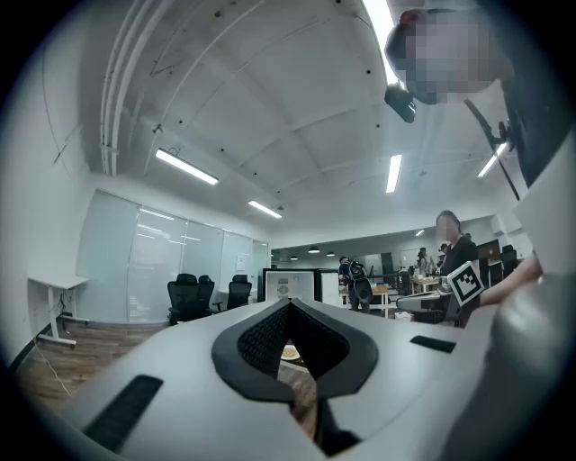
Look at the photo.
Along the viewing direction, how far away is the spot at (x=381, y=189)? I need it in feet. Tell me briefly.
About 11.5 feet.
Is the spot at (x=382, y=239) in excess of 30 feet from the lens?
Nope.
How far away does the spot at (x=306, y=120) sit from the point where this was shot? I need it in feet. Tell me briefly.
The depth is 6.9 feet.
